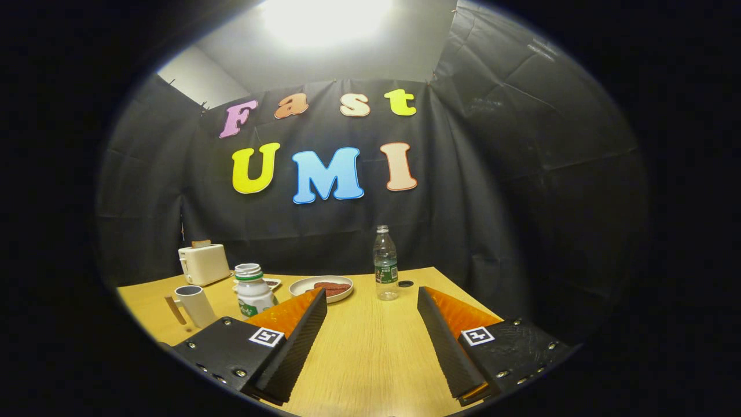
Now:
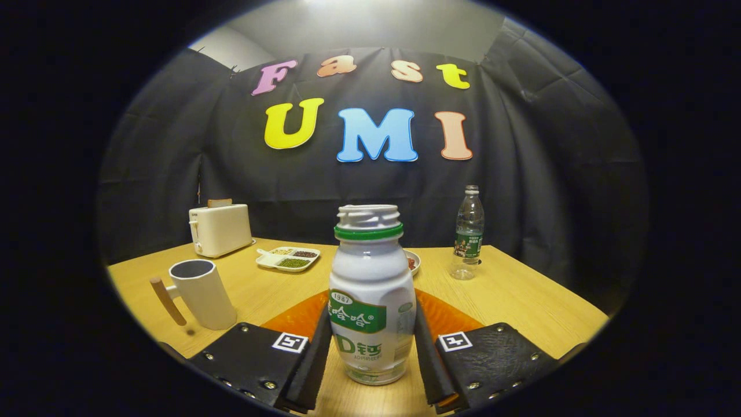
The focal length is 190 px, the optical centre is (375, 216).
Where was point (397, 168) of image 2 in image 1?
[346, 205]
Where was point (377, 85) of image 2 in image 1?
[327, 124]
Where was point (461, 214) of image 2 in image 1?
[376, 249]
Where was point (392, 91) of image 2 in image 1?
[340, 129]
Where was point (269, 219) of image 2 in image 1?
[242, 254]
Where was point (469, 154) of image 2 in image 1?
[413, 183]
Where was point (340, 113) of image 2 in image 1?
[294, 157]
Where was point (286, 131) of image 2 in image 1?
[249, 176]
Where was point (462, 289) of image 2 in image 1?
[382, 308]
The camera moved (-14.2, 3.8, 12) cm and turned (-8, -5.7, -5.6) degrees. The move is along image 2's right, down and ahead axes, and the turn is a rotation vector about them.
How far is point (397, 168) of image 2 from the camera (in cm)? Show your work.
In image 1: (346, 205)
Lens distortion: too large to triangulate
Depth ≈ 83.5 cm
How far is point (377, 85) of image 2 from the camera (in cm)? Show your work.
In image 1: (327, 124)
Lens distortion: too large to triangulate
Depth ≈ 80.0 cm
